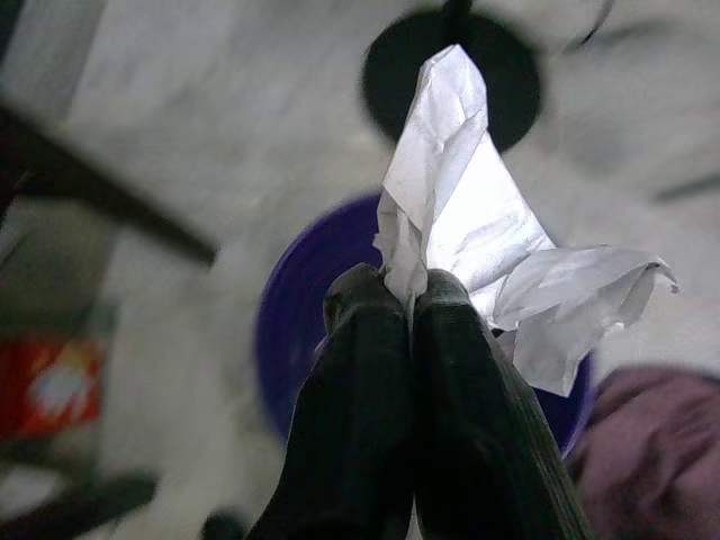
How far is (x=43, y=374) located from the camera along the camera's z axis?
1.826 ft

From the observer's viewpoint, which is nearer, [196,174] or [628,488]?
[628,488]

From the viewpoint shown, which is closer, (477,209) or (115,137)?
(477,209)

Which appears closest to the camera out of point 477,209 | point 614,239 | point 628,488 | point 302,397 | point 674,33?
point 302,397

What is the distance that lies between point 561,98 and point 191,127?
2.013 feet

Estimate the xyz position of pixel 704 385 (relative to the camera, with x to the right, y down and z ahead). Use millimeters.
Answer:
(446, 149, 584)

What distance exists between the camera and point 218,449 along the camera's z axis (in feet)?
2.076

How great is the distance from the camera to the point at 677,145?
71.9cm

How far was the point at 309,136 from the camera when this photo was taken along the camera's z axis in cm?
74.9

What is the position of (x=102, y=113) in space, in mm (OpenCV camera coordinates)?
(-450, -276, 809)

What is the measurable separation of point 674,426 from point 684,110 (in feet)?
1.680

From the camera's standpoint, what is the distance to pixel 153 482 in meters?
0.615

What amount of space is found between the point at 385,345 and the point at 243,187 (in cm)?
71.8

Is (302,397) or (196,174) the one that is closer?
(302,397)

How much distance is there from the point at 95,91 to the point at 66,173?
0.540m

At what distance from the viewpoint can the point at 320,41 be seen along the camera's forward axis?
0.790 meters

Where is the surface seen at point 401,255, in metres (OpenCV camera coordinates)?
(0.008, -0.002, 0.082)

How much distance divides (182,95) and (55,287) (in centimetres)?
38.7

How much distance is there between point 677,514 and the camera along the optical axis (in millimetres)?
464

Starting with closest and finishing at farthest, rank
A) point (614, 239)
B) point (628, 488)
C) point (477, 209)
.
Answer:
point (477, 209)
point (628, 488)
point (614, 239)

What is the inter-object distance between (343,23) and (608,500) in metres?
0.805

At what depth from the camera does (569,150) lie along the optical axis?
69.2 centimetres

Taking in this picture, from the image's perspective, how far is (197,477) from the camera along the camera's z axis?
0.628 metres
